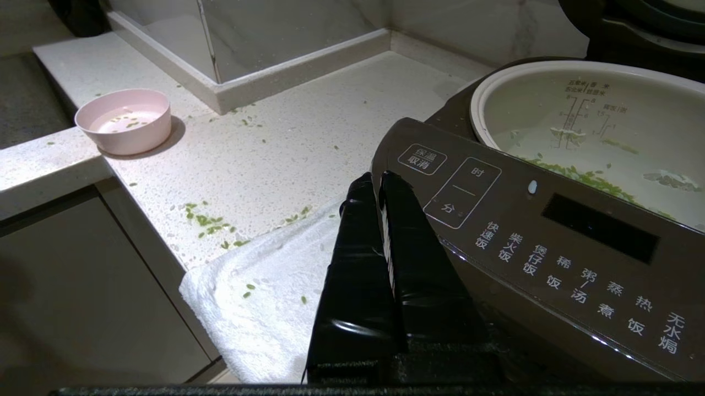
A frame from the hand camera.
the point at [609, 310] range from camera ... 131mm
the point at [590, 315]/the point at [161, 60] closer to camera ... the point at [590, 315]
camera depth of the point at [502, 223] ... 160mm
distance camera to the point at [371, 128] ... 562mm
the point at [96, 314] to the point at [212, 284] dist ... 469mm
